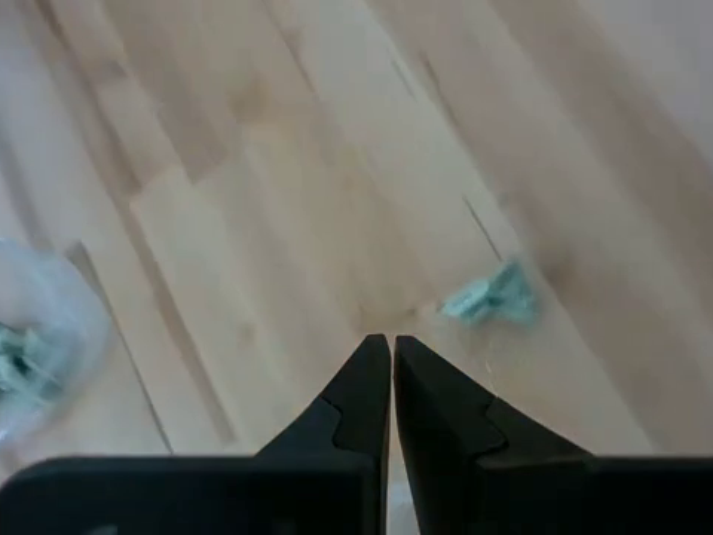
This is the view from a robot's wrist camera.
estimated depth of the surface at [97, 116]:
31cm
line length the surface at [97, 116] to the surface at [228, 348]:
18cm
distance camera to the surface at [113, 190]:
31cm
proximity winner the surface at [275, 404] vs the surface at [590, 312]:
The surface at [590, 312]
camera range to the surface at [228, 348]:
27cm
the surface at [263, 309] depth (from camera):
27cm
